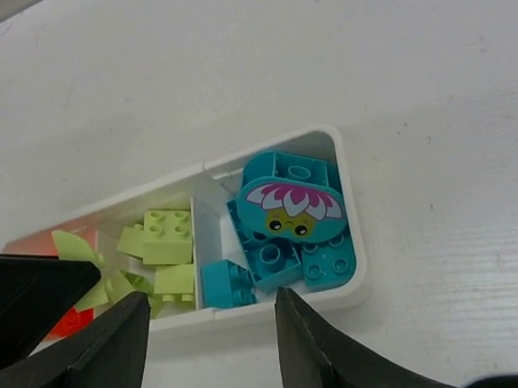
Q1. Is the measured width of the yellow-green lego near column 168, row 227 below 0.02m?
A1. No

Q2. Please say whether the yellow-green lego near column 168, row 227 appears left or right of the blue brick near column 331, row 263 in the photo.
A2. left

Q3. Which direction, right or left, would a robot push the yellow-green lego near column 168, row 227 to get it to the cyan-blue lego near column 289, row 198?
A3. right

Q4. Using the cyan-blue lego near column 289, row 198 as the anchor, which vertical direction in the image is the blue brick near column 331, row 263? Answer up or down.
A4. down

